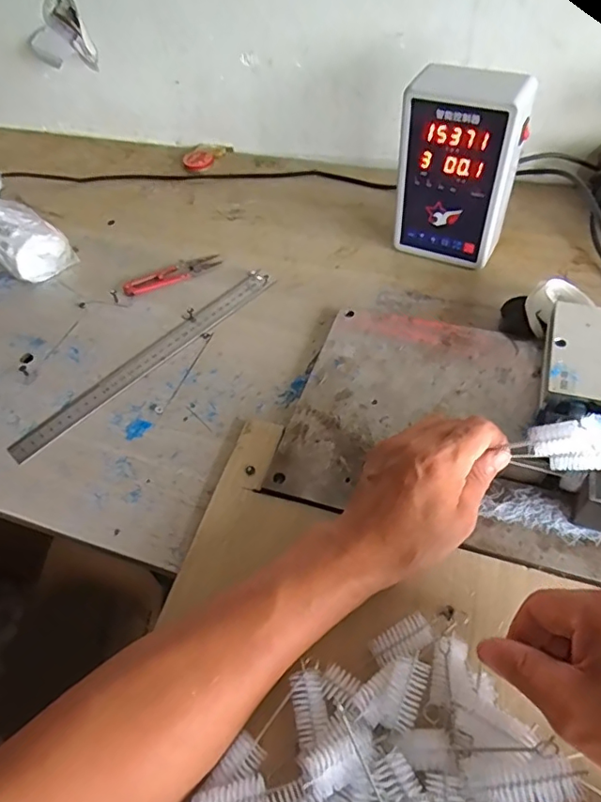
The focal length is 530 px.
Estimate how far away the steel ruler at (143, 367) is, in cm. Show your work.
Edges: (10, 456), (267, 274)
Physical span ≈ 32.7 cm
Apparent span = √((267 - 10)² + (456 - 274)²) = 315 px
Depth = focal length × physical span / apparent span = 530 × 32.7 / 315 = 55.0 cm
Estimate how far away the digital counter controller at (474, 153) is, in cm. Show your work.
Edges: (474, 68), (441, 262)
Physical span ≈ 20.3 cm
Apparent span = √((474 - 441)² + (262 - 68)²) = 197 px
Depth = focal length × physical span / apparent span = 530 × 20.3 / 197 = 54.6 cm
